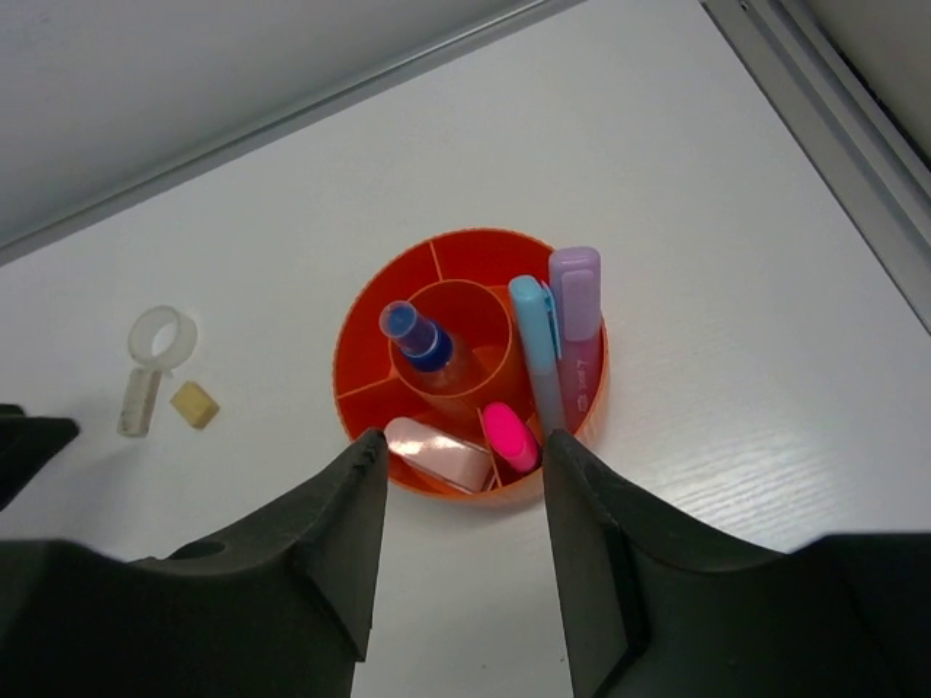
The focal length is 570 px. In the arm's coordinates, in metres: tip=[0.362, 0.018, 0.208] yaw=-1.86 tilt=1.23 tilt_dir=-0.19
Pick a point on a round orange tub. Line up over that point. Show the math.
Round orange tub: at (364, 320)
Spot straight below the gripper: (565, 520)
Error right in the picture: about -0.097 m
Error up in the picture: about 0.107 m
Picture right, in the arm's axes = (cos(yaw), sin(yaw)) = (cos(-1.86), sin(-1.86)) = (-0.285, -0.958)
Picture up, in the arm's axes = (-sin(yaw), cos(yaw)) = (0.958, -0.285)
Move = error right * picture right + error up * picture up = -0.097 * (-0.285, -0.958) + 0.107 * (0.958, -0.285) = (0.130, 0.062) m
Target = tip + move = (0.362, 0.018) + (0.130, 0.062) = (0.492, 0.080) m
Distance to move = sqrt(0.130^2 + 0.062^2) = 0.144 m
Already lined up (within 0.02 m)? 0.144 >= 0.02, so no
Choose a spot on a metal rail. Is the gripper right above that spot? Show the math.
Metal rail: at (837, 87)
Spot straight below the gripper: (565, 520)
Error right in the picture: about 0.223 m
Error up in the picture: about 0.304 m
Picture right, in the arm's axes = (cos(yaw), sin(yaw)) = (cos(-1.86), sin(-1.86)) = (-0.285, -0.958)
Picture up, in the arm's axes = (-sin(yaw), cos(yaw)) = (0.958, -0.285)
Move = error right * picture right + error up * picture up = 0.223 * (-0.285, -0.958) + 0.304 * (0.958, -0.285) = (0.228, -0.300) m
Target = tip + move = (0.362, 0.018) + (0.228, -0.300) = (0.590, -0.282) m
Distance to move = sqrt(0.228^2 + (-0.300)^2) = 0.377 m
Lined up (within 0.02 m)? 0.377 >= 0.02, so no
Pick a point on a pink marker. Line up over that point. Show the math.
Pink marker: at (508, 434)
Spot straight below the gripper: (565, 520)
Error right in the picture: about -0.012 m
Error up in the picture: about 0.029 m
Picture right, in the arm's axes = (cos(yaw), sin(yaw)) = (cos(-1.86), sin(-1.86)) = (-0.285, -0.958)
Picture up, in the arm's axes = (-sin(yaw), cos(yaw)) = (0.958, -0.285)
Move = error right * picture right + error up * picture up = -0.012 * (-0.285, -0.958) + 0.029 * (0.958, -0.285) = (0.031, 0.003) m
Target = tip + move = (0.362, 0.018) + (0.031, 0.003) = (0.393, 0.021) m
Distance to move = sqrt(0.031^2 + 0.003^2) = 0.031 m
Already lined up (within 0.02 m)? 0.031 >= 0.02, so no
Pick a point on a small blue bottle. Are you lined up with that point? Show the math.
Small blue bottle: at (418, 336)
Spot straight below the gripper: (565, 520)
Error right in the picture: about -0.041 m
Error up in the picture: about 0.063 m
Picture right, in the arm's axes = (cos(yaw), sin(yaw)) = (cos(-1.86), sin(-1.86)) = (-0.285, -0.958)
Picture up, in the arm's axes = (-sin(yaw), cos(yaw)) = (0.958, -0.285)
Move = error right * picture right + error up * picture up = -0.041 * (-0.285, -0.958) + 0.063 * (0.958, -0.285) = (0.072, 0.021) m
Target = tip + move = (0.362, 0.018) + (0.072, 0.021) = (0.434, 0.039) m
Distance to move = sqrt(0.072^2 + 0.021^2) = 0.075 m
Lined up (within 0.02 m)? 0.075 >= 0.02, so no
